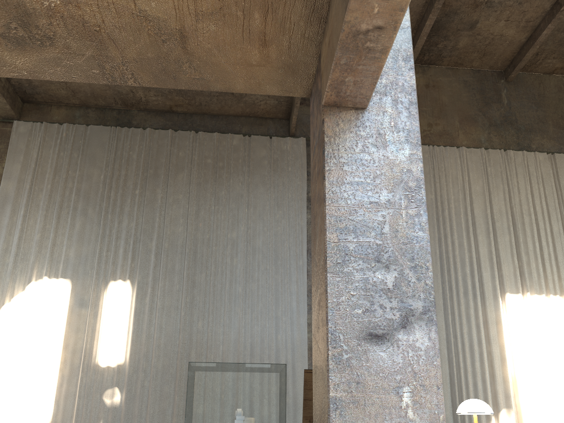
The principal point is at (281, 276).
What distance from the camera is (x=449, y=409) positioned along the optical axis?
11.4 meters

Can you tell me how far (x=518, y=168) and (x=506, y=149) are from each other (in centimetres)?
66

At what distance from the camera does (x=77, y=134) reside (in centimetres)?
1265

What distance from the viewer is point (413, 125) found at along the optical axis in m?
3.55

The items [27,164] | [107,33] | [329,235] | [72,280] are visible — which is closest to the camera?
[329,235]

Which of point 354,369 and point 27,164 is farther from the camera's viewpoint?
point 27,164

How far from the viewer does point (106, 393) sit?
35.4ft

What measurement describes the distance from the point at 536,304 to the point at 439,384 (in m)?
10.9

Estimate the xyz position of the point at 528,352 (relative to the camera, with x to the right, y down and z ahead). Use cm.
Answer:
(609, 186, 1196)

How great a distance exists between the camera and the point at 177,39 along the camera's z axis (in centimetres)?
364

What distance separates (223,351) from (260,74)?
8.17m

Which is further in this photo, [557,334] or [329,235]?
[557,334]

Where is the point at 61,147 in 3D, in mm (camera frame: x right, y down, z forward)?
(-5704, -3351, 12515)

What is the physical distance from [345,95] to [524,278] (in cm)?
1086

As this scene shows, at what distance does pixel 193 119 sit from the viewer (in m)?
13.3

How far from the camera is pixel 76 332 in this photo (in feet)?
36.5

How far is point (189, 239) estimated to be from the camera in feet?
39.4

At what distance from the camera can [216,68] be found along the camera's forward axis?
12.9 feet

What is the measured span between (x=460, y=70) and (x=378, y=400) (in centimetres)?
1445

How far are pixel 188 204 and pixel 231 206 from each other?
3.61ft

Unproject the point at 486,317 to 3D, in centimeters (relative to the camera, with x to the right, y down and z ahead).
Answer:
(512, 102, 1212)

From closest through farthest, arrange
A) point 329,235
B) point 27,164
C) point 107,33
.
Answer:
point 329,235 → point 107,33 → point 27,164

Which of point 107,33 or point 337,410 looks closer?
point 337,410
